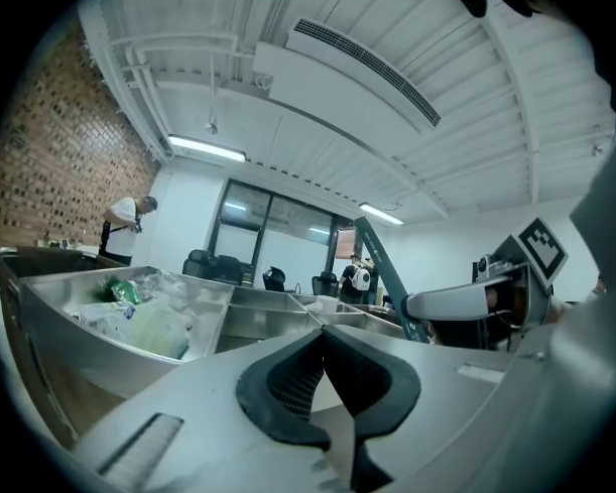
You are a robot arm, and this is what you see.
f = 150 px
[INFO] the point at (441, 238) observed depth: 2.59 m
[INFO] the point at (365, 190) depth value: 2.75 m
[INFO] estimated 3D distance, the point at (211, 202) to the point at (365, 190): 2.89 m
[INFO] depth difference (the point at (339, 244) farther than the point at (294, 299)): 3.19 m
